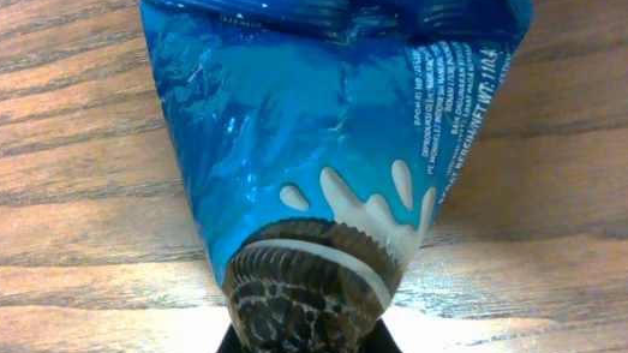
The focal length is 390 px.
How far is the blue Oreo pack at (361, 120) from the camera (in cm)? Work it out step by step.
Actual size: about 5.9 cm
Edge pixels: (167, 120), (482, 120)
Size in the image = 482 - 167 = 315 px
Depth = focal length * actual size / size in the image = 390 * 5.9 / 315 = 7.3 cm
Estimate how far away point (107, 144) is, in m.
0.096
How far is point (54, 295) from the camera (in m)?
0.107
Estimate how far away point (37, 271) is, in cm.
10.6
